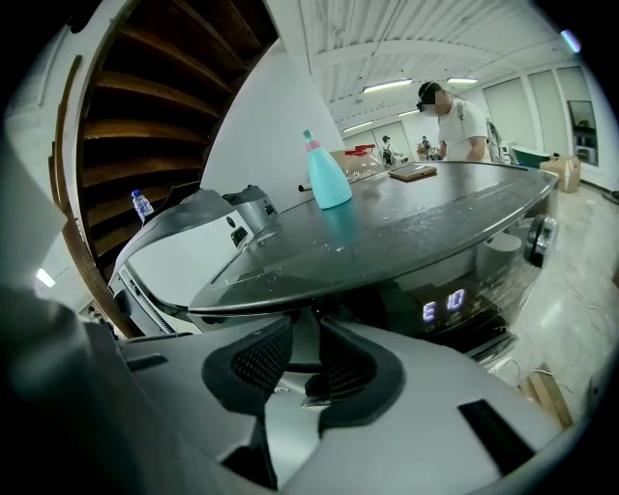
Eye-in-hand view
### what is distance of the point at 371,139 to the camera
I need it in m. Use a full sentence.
The point at 371,139 has a depth from the camera of 4.135 metres.

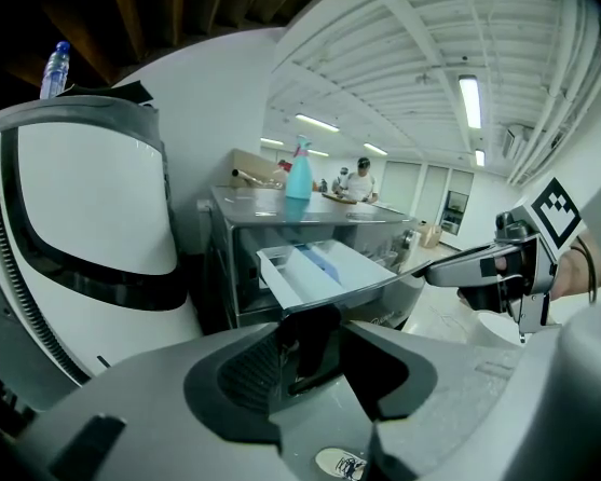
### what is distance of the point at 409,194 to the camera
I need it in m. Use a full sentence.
The point at 409,194 has a depth from the camera of 4.808 metres.

